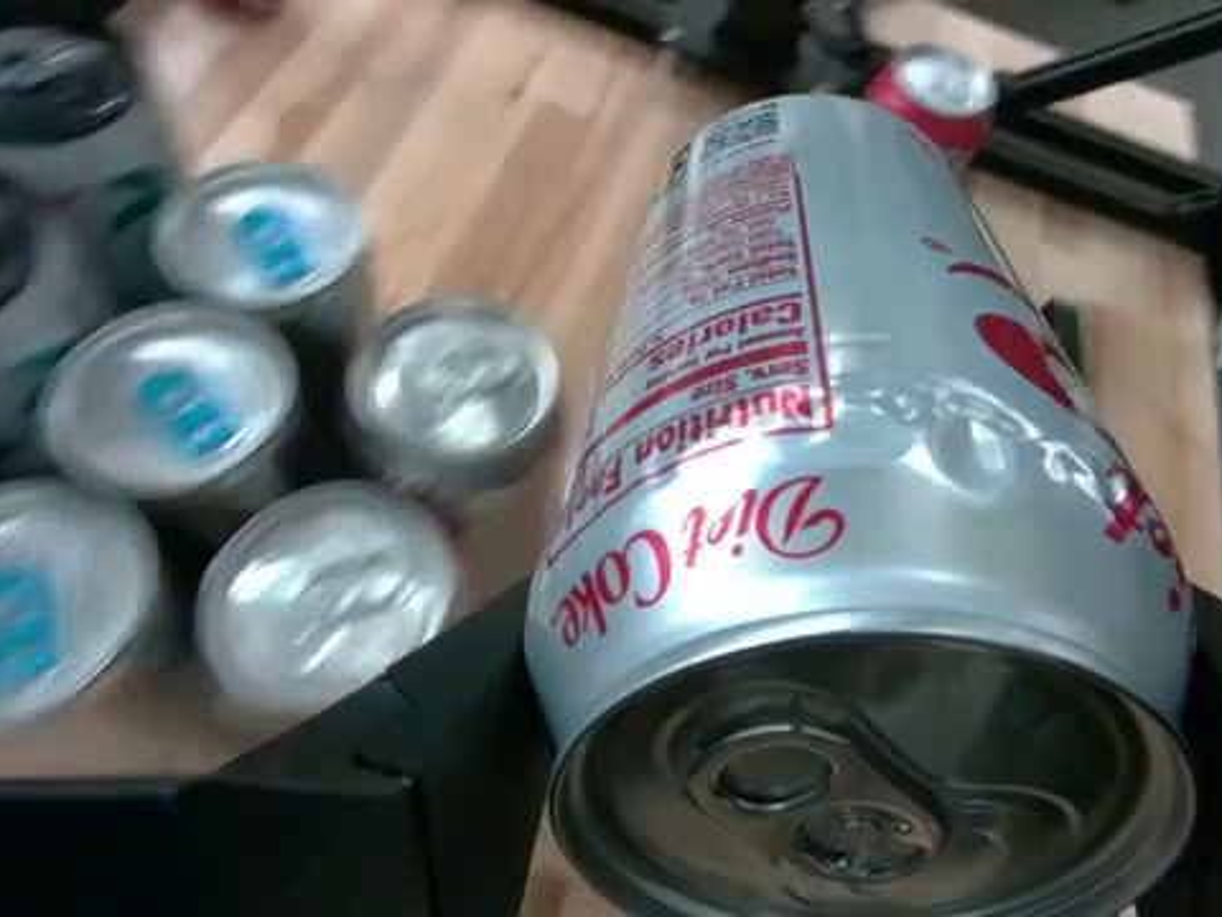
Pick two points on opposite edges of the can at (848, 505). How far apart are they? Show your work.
Real size ≈ 5.5 cm
Edge pixels: (566, 505), (1151, 505)
Size in pixels = 1151 - 566 = 585 px
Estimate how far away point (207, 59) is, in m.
0.486
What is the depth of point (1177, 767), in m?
0.069
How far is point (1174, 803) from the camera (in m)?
0.071
